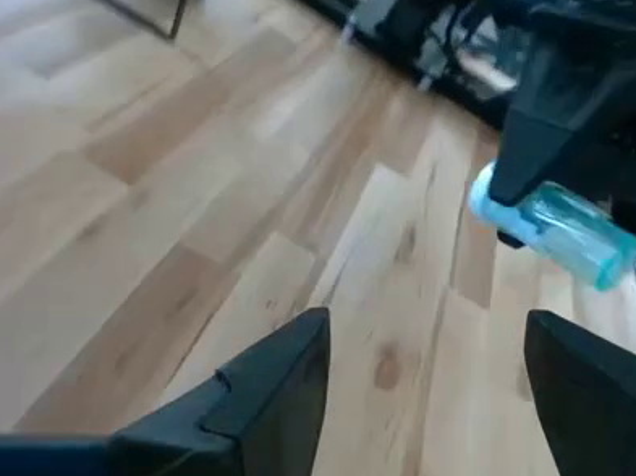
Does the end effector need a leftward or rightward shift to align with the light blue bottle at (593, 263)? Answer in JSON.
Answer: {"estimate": "right"}
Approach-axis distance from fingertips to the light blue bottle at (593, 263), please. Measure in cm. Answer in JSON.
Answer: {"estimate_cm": 8.0}
